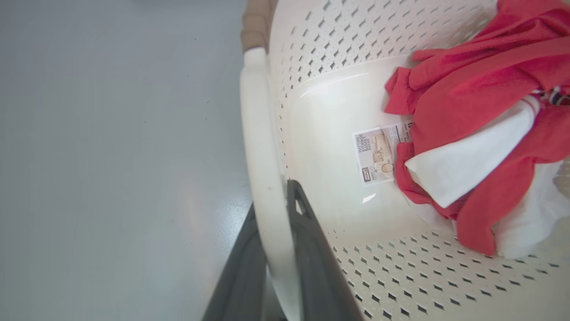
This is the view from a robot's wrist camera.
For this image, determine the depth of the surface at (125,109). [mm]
around 286 mm

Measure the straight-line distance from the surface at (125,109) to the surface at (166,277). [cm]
around 22.7 cm

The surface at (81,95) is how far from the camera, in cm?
around 28.7 cm

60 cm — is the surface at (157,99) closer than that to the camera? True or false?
true

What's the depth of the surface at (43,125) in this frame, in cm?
around 28.3 cm

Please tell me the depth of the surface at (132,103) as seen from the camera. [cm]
around 28.6 cm

